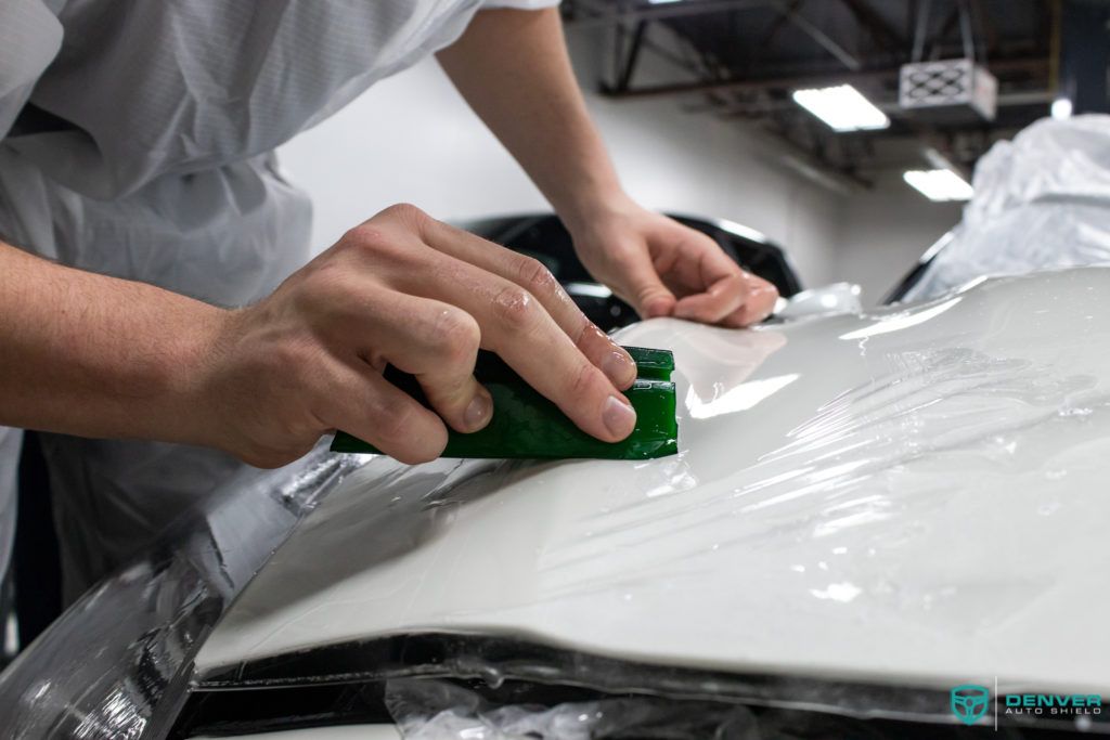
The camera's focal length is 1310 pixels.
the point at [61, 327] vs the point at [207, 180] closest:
the point at [61, 327]
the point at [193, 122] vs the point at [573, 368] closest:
the point at [573, 368]
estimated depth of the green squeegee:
19 in
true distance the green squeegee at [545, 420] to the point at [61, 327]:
7 in
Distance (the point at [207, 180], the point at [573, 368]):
13 in
